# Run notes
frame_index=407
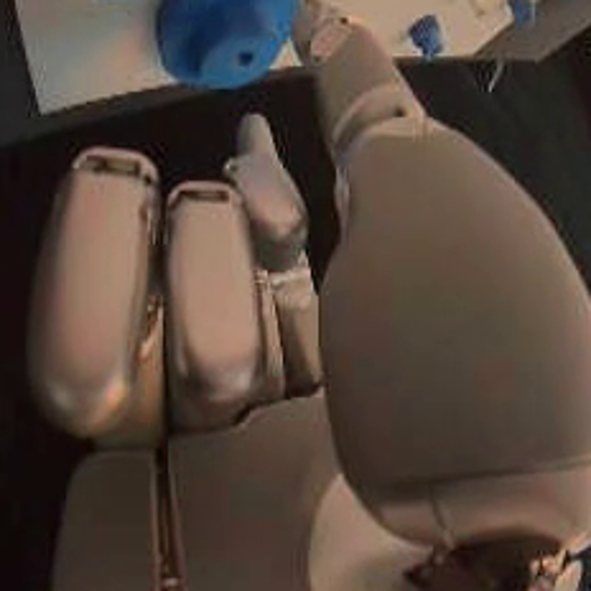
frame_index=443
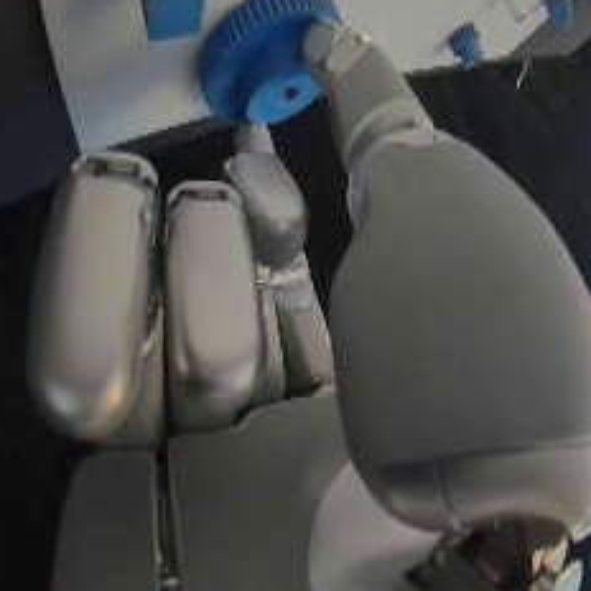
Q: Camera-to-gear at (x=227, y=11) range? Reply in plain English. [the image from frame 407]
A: The distance from the camera to the gear at (x=227, y=11) is 9.9 centimetres.
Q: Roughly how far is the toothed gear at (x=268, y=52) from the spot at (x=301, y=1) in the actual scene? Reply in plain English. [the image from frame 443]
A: Measured point to point, the toothed gear at (x=268, y=52) and the spot at (x=301, y=1) are 1.8 centimetres apart.
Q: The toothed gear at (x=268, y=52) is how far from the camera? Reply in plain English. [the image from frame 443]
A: The estimated depth of the toothed gear at (x=268, y=52) from the camera is 10.1 centimetres.
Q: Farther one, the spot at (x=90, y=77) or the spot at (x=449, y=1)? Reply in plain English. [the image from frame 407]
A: Of the spot at (x=90, y=77) and the spot at (x=449, y=1), the one with the larger depth is the spot at (x=449, y=1).
